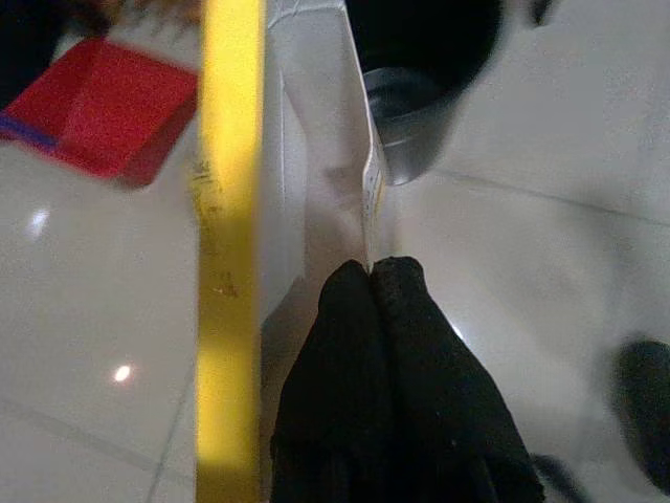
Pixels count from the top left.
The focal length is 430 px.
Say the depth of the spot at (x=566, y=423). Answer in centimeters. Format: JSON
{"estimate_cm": 55.6}
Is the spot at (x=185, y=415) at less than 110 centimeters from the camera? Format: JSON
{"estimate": true}
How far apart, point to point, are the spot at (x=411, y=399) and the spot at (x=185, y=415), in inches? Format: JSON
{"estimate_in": 25.3}
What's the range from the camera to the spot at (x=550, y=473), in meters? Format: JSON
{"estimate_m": 0.548}
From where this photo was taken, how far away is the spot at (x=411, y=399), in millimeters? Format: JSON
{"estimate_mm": 59}
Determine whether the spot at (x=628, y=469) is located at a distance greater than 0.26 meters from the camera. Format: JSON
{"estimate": true}
